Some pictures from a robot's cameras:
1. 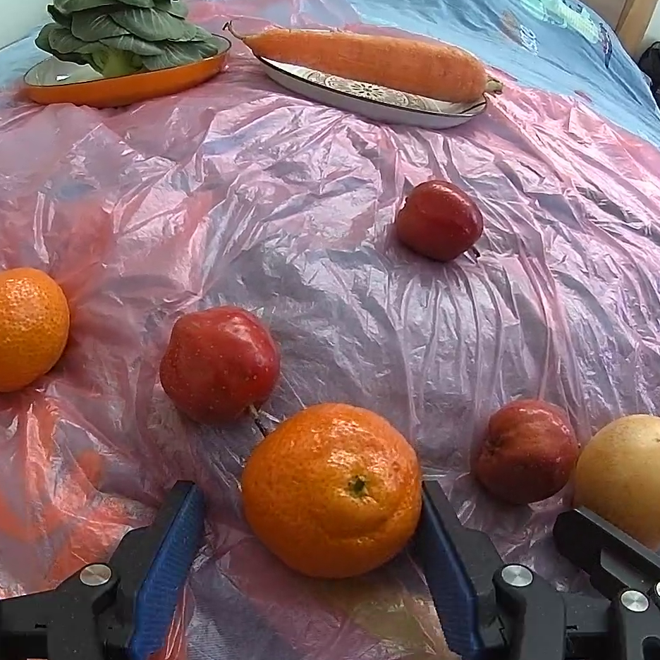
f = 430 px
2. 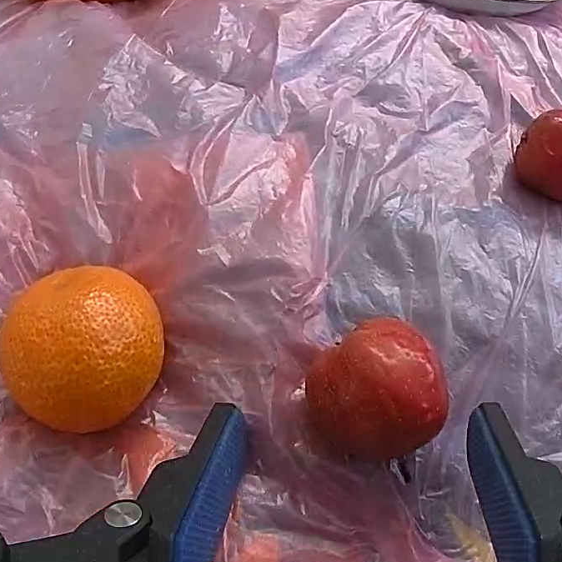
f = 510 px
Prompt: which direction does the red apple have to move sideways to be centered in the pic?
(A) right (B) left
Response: B

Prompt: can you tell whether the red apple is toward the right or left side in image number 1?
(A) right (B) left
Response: B

